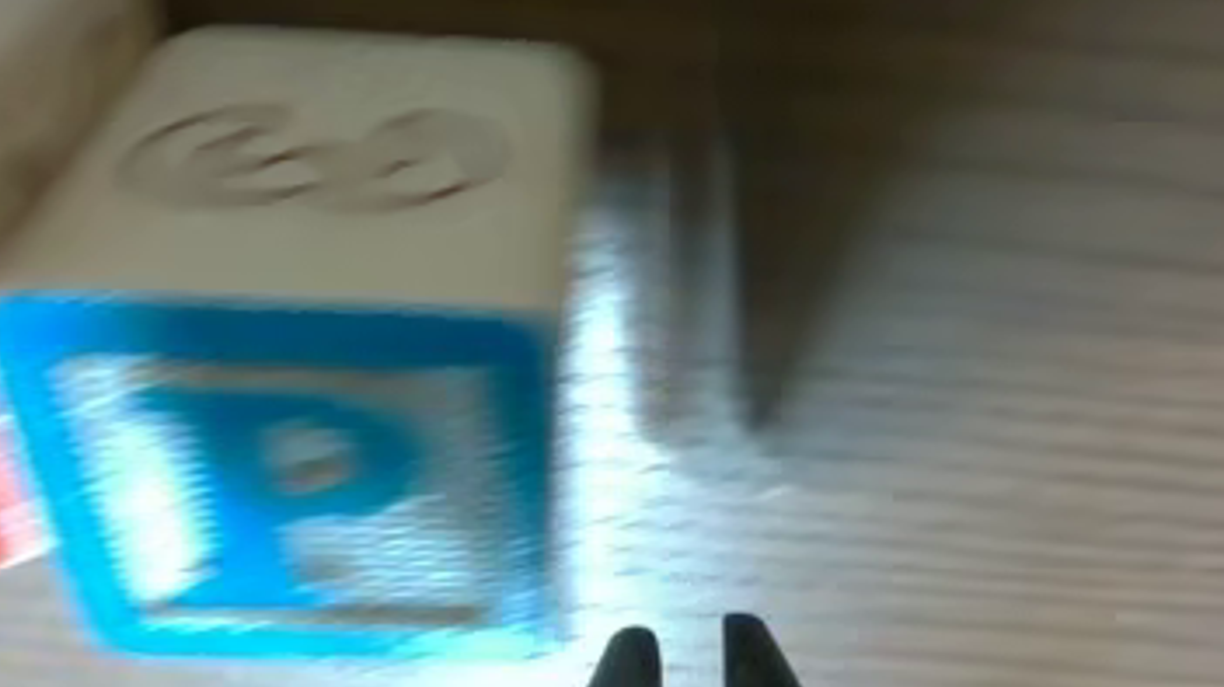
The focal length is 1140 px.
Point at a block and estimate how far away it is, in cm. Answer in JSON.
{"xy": [277, 284], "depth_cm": 5.8}
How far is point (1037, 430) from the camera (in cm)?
10.5
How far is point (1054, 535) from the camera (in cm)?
11.4
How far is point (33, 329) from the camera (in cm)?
5.7
